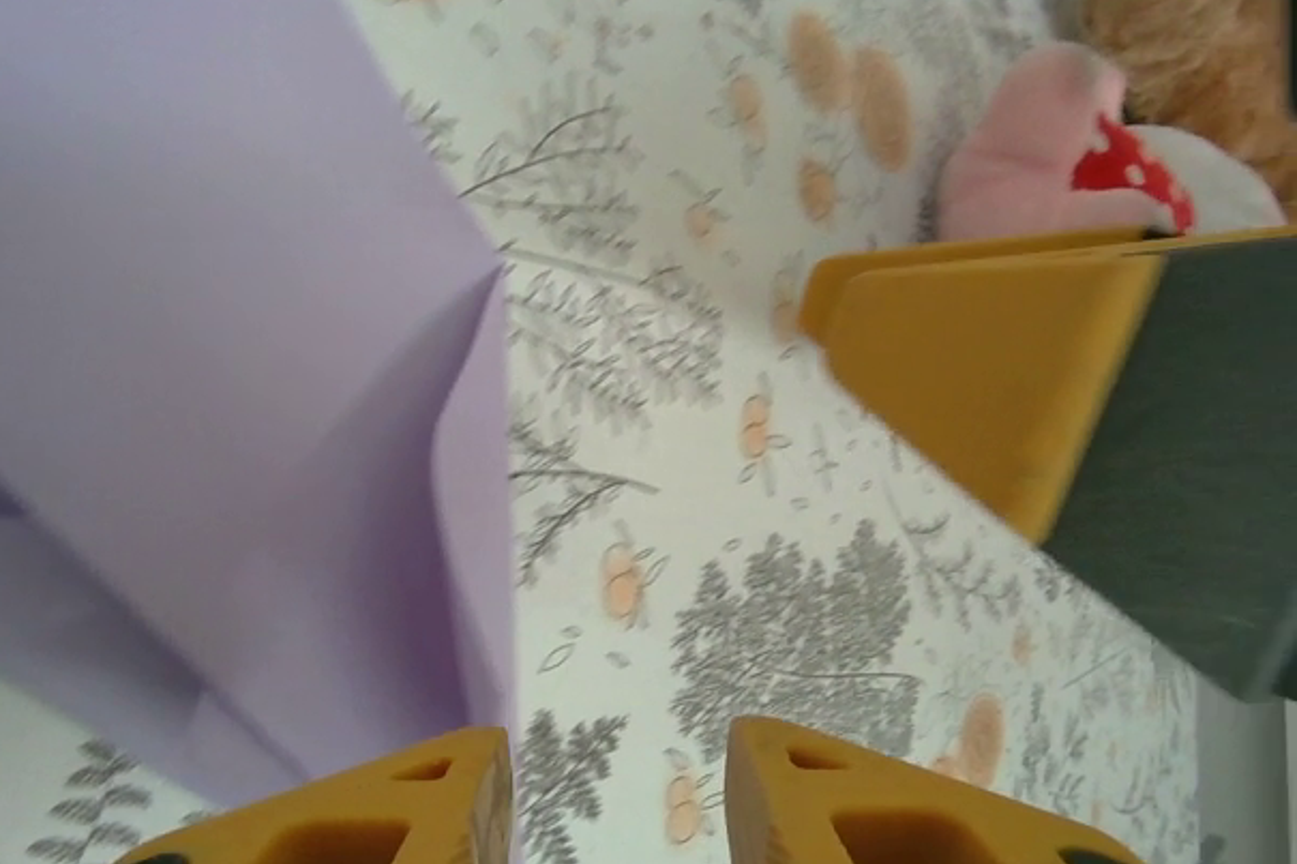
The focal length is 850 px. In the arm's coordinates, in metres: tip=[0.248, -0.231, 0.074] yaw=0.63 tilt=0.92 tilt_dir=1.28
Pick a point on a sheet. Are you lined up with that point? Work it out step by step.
Sheet: pixel (676, 116)
Spot straight below the gripper: (334, 680)
Offset right in the image ≈ 0.088 m
Offset up in the image ≈ 0.122 m
Image right, in the arm's axes = (cos(yaw), sin(yaw)) = (cos(0.63), sin(0.63)) = (0.808, 0.589)
Image up, in the arm's axes = (-sin(yaw), cos(yaw)) = (-0.589, 0.808)
Move = offset right × image right + offset up × image up = 0.088 × (0.808, 0.589) + 0.122 × (-0.589, 0.808) = (-0.001, 0.150) m
Target = tip + move = (0.248, -0.231) + (-0.001, 0.150) = (0.247, -0.081) m
Distance to move = √((-0.001)² + 0.150²) = 0.150 m
Lined up (within 0.02 m)? 0.150 ≥ 0.02, so no
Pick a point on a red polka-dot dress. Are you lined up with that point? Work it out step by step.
Red polka-dot dress: pixel (1117, 159)
Spot straight below the gripper: (334, 680)
Offset right in the image ≈ 0.246 m
Offset up in the image ≈ 0.137 m
Image right, in the arm's axes = (cos(yaw), sin(yaw)) = (cos(0.63), sin(0.63)) = (0.808, 0.589)
Image up, in the arm's axes = (-sin(yaw), cos(yaw)) = (-0.589, 0.808)
Move = offset right × image right + offset up × image up = 0.246 × (0.808, 0.589) + 0.137 × (-0.589, 0.808) = (0.118, 0.256) m
Target = tip + move = (0.248, -0.231) + (0.118, 0.256) = (0.366, 0.025) m
Distance to move = √(0.118² + 0.256²) = 0.282 m
Lined up (within 0.02 m)? 0.282 ≥ 0.02, so no
